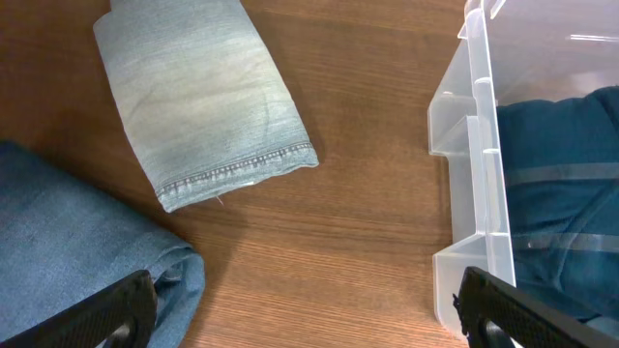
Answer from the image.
**What's the planar correction from the current tool axis to the container located at 538,49 (inches)? Count right and down as positive.**
[8.0, -2.0]

**L/R offset to the blue garment located at 78,241 from the tips (inches)? Positive means right.**
-7.2

**teleop check: sideways distance from claw to the light denim located at 216,131 (inches)? Use signs: + is right.**
-3.5

**What's the approach-axis offset to the light denim located at 216,131 from the fingertips (inches)?**
8.3

**The container located at 538,49: how far in front of the fingers, along the direction the hand points (inches)?**
9.0

